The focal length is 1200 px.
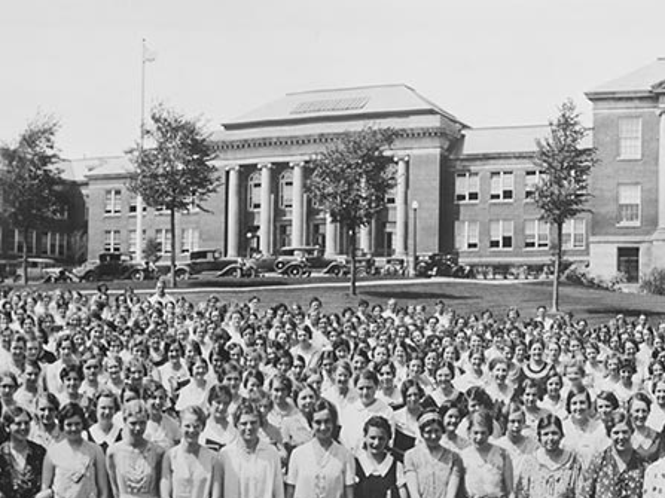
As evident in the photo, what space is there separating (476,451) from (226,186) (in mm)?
55080

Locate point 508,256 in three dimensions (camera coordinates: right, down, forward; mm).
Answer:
(8982, 382, 61654)

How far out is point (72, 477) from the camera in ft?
33.9

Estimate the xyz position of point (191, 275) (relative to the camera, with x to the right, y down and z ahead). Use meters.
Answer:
(-5.63, 1.07, 47.81)

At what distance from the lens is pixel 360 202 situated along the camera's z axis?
3784cm

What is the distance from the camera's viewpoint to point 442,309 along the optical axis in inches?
921

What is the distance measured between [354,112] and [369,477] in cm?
4316

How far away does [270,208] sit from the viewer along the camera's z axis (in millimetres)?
63087

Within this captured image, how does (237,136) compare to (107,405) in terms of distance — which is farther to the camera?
(237,136)

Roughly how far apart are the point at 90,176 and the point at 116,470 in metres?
51.0

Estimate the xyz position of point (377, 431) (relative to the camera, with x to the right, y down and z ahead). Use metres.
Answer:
(0.38, 1.55, 10.15)

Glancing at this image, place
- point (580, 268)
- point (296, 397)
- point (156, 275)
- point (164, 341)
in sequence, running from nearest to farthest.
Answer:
point (296, 397) < point (164, 341) < point (156, 275) < point (580, 268)

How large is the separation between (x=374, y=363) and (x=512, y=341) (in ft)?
12.3

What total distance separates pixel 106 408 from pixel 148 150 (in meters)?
29.8

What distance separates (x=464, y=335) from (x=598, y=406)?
23.3ft

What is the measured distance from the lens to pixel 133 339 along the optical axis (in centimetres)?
1676

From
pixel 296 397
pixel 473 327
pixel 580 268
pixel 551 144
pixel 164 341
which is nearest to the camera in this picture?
pixel 296 397

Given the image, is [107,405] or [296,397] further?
[296,397]

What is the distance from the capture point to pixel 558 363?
53.4 feet

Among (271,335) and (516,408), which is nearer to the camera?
(516,408)

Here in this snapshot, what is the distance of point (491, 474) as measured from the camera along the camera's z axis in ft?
34.2

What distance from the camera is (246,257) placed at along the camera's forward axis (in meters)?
58.8

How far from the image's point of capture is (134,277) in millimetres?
44203
